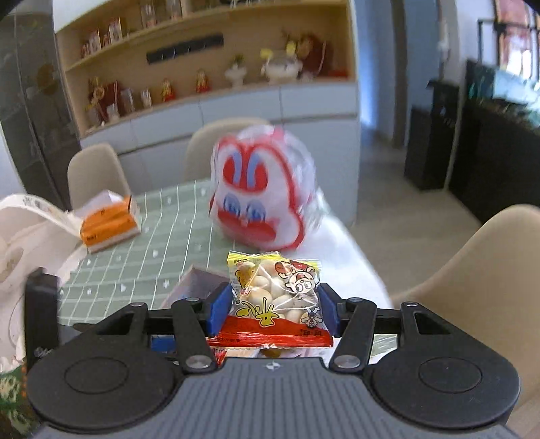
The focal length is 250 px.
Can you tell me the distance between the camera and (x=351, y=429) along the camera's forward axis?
0.115 ft

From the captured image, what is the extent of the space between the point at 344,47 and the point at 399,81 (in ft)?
5.818

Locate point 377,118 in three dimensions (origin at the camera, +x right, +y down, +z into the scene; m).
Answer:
(1.397, -1.488, 2.952)

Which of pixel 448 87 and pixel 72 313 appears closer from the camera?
pixel 72 313

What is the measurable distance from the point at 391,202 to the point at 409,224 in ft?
0.976

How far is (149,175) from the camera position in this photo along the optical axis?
4.465 ft

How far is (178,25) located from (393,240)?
6.239 feet

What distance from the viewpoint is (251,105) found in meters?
1.193

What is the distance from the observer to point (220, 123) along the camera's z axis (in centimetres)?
89.5

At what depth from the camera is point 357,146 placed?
1377 millimetres

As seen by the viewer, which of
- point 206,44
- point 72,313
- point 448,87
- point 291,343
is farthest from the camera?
point 448,87

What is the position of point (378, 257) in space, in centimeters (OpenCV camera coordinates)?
(66.9, 18.6, 150.4)

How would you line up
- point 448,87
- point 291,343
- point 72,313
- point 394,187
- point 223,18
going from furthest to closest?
point 394,187, point 448,87, point 223,18, point 72,313, point 291,343

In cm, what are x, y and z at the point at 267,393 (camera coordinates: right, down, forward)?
(-0.1, 3.5, 4.5)

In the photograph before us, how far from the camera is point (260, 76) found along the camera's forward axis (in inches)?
51.49

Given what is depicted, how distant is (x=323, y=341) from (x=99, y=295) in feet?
1.583

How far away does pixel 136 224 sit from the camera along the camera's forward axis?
21.27 inches

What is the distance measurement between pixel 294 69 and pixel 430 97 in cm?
167.3

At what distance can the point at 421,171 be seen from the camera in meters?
1.907

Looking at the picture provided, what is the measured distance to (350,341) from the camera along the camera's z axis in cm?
6.6

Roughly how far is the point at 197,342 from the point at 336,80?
4.682 feet

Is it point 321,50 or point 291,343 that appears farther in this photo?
point 321,50

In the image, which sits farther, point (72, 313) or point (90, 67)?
point (90, 67)
